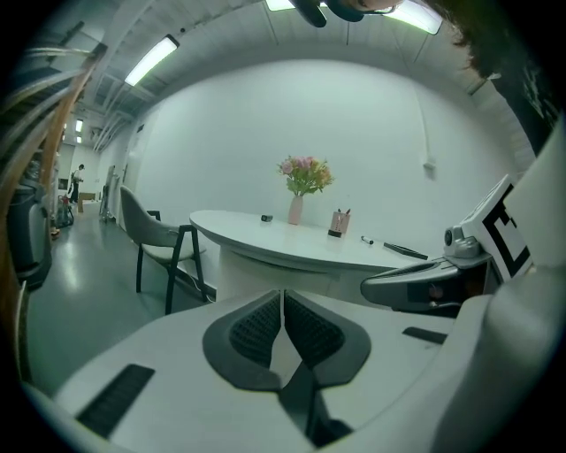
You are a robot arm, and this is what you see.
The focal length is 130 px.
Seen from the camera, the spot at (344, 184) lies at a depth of 74.8 centimetres.
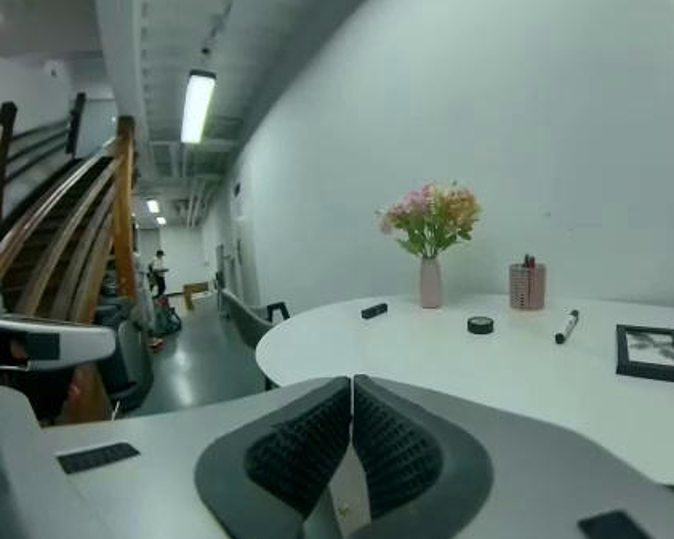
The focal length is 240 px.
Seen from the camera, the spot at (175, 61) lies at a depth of 159.8 centimetres.
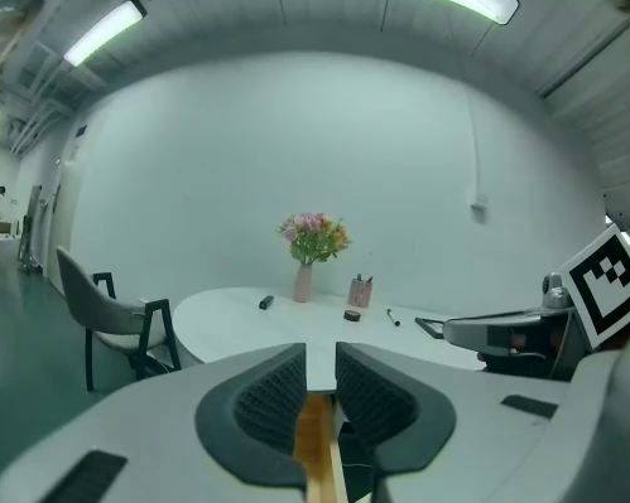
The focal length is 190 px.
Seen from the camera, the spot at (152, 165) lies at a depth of 103.3 centimetres.
